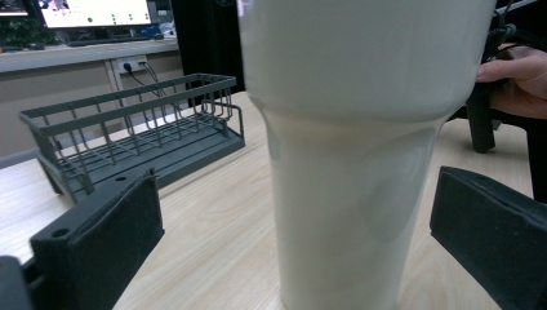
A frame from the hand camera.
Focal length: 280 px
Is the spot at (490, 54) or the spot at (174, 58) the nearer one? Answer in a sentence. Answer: The nearer one is the spot at (490, 54).
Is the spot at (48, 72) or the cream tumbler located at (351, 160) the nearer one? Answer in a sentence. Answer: The nearer one is the cream tumbler located at (351, 160).
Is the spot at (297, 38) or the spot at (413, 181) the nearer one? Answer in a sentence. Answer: The nearer one is the spot at (297, 38).
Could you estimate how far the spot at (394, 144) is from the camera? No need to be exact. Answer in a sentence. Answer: That's 10 centimeters.
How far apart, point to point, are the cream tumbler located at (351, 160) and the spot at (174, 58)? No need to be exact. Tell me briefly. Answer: Around 191 centimeters, point to point.
